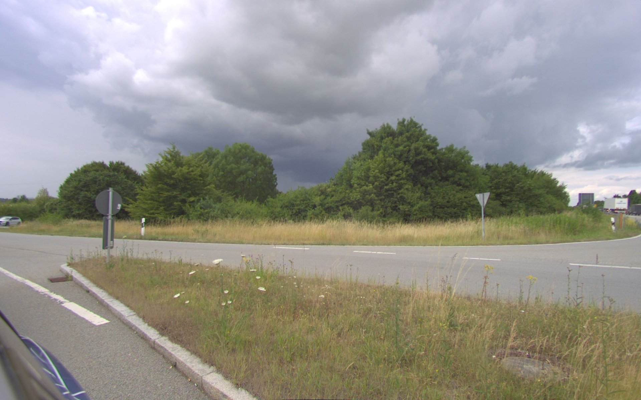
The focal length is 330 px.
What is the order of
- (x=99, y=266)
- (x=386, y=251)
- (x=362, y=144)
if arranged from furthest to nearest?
(x=362, y=144) > (x=386, y=251) > (x=99, y=266)

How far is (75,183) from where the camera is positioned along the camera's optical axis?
44.9m

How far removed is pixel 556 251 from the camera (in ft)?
37.5

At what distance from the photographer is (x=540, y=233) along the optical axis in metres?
18.2

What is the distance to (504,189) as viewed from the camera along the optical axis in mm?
33497

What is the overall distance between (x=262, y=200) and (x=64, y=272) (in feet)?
83.6

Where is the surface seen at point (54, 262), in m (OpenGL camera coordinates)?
(-6.86, -1.64, -8.75)

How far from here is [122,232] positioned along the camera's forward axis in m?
20.9

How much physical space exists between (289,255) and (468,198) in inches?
883

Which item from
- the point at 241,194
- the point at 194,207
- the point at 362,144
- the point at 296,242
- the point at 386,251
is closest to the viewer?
the point at 386,251

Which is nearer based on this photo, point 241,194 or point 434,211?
point 434,211

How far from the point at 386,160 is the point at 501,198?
14.7m

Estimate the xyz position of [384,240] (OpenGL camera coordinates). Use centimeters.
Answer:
(341, -198, -1642)

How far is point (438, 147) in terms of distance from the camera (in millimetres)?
31041

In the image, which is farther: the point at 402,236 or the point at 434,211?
the point at 434,211

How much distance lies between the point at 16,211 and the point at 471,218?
8408 centimetres

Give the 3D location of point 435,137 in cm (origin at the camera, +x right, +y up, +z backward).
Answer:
(1110, 550, -3076)

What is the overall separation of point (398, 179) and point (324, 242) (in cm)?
1414

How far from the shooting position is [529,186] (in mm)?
32680

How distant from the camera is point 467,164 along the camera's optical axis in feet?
99.3

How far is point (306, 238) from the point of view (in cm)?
1652

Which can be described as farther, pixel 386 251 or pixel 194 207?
pixel 194 207

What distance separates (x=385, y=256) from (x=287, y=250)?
3.62 metres
